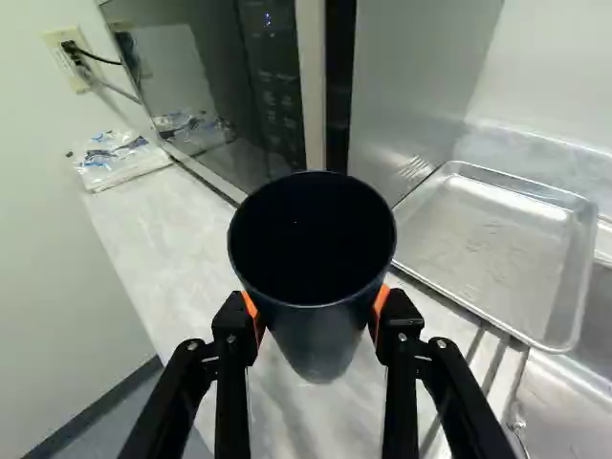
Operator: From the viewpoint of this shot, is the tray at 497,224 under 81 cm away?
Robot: Yes
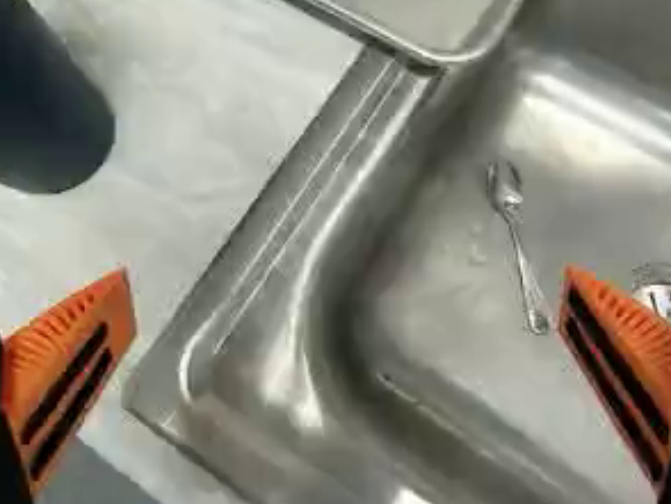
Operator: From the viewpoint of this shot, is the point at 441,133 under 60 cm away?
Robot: Yes
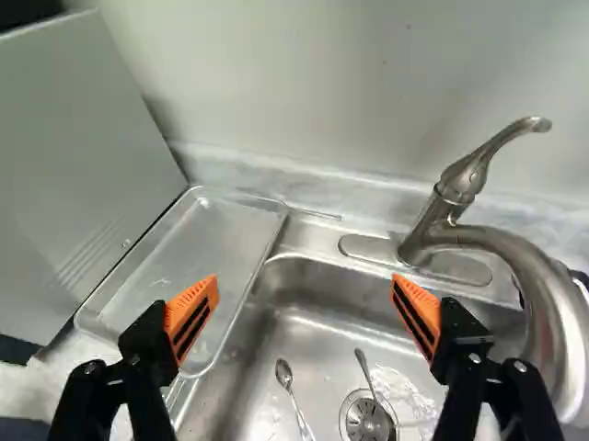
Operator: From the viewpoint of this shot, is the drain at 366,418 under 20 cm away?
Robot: No
